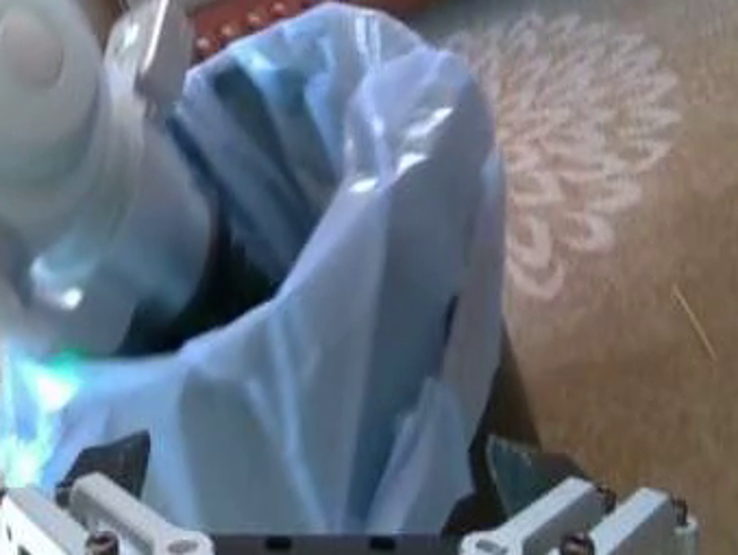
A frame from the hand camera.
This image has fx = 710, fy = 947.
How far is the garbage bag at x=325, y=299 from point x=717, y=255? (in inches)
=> about 16 inches
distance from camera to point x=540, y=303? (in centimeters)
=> about 60 centimeters
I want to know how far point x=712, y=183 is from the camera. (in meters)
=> about 0.61 meters
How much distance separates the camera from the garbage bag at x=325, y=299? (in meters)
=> about 0.26 meters
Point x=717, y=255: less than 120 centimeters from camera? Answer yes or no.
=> yes
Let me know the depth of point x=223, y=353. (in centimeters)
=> about 25 centimeters
